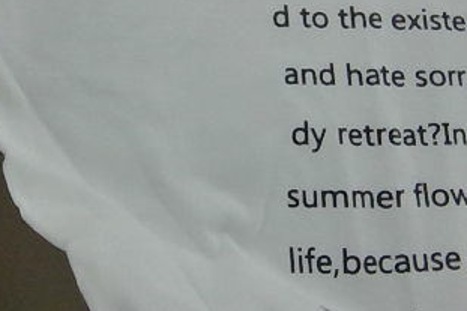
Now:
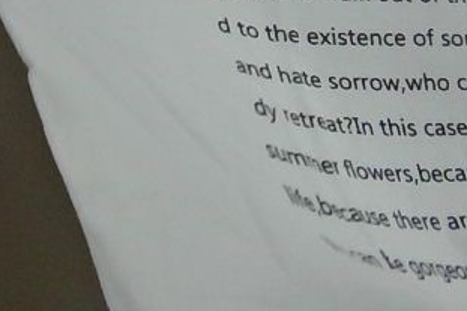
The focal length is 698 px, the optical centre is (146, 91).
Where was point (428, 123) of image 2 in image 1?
out of view
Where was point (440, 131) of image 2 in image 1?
out of view
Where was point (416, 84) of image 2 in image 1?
out of view
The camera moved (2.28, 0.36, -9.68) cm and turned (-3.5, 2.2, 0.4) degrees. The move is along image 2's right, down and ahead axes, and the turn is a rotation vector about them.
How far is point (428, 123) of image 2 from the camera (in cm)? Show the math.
Same point in image 1: out of view, so can't triangulate
Depth ≈ 28.6 cm
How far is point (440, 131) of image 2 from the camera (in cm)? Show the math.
Same point in image 1: out of view, so can't triangulate
Depth ≈ 28.5 cm
